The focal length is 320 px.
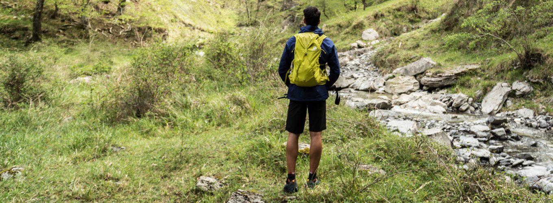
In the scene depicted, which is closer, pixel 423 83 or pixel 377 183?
pixel 377 183

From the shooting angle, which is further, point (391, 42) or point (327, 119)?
point (391, 42)

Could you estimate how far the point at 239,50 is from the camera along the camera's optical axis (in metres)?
10.3

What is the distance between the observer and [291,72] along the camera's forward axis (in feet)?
11.5

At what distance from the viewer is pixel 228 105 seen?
7438 millimetres

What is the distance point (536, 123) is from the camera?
25.4 ft

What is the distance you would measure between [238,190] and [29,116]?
5125 mm

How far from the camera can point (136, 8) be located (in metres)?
17.3

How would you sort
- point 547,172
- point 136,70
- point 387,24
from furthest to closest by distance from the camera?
point 387,24
point 136,70
point 547,172

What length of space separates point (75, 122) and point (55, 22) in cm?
1219

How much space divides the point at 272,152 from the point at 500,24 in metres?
11.2

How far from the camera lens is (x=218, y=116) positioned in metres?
7.26

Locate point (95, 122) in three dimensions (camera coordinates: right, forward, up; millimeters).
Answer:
(-4035, 7102, -458)

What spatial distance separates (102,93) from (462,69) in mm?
11736

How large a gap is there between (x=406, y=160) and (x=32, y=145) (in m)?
5.65

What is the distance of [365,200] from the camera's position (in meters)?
3.20

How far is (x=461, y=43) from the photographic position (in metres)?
13.7

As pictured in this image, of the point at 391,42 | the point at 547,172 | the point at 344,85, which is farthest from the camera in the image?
the point at 391,42

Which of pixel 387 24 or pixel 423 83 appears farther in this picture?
pixel 387 24

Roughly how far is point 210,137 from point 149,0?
13887 millimetres

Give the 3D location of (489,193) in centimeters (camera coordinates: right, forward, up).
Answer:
(212, 316, -92)

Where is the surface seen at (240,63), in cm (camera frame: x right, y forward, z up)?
(-114, 1015, 120)

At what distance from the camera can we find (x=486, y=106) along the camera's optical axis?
9469 mm
